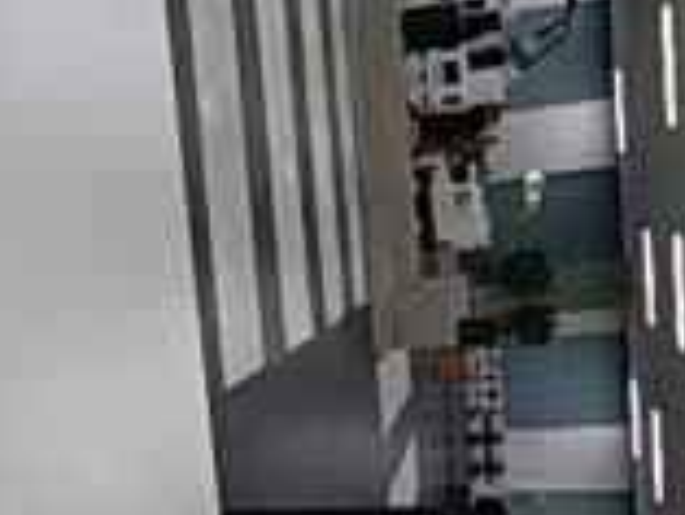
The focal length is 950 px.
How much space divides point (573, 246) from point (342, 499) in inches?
387.51

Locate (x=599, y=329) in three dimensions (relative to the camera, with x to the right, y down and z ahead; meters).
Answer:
(3.655, 1.080, 14.422)

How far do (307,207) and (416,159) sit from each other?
4686mm

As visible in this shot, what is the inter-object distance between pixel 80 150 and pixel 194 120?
8.742 ft

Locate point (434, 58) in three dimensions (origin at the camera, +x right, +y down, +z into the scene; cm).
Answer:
(78.8, -179.2, 905.9)

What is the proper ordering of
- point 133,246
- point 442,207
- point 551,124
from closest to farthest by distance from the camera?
point 133,246
point 442,207
point 551,124

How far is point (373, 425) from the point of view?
640.4 centimetres

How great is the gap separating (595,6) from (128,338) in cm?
1473.8

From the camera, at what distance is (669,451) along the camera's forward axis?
11.722 metres

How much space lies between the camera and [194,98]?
10.118 feet

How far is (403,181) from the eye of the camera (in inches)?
303.49

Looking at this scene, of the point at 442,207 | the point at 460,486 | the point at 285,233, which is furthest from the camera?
the point at 460,486

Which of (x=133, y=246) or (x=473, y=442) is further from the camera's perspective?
(x=473, y=442)

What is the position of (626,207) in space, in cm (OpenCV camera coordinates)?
(390.0, -66.5, 1419.0)

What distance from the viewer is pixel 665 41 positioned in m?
10.589

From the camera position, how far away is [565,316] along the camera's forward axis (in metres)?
14.309

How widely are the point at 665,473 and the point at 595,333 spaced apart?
289.2 cm

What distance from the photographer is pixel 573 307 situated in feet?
46.728

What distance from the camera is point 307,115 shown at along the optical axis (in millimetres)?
4877

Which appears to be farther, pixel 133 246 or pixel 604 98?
pixel 604 98

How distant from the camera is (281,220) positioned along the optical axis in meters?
4.124

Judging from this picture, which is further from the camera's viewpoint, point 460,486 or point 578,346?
point 578,346

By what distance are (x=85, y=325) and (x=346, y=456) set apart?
5.022 meters
